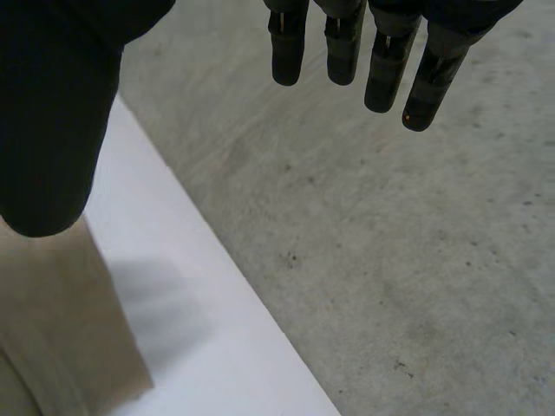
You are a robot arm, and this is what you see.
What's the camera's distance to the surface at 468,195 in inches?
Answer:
18.0 inches.
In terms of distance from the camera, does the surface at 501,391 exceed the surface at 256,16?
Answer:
No.
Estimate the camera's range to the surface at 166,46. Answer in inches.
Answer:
23.1 inches.
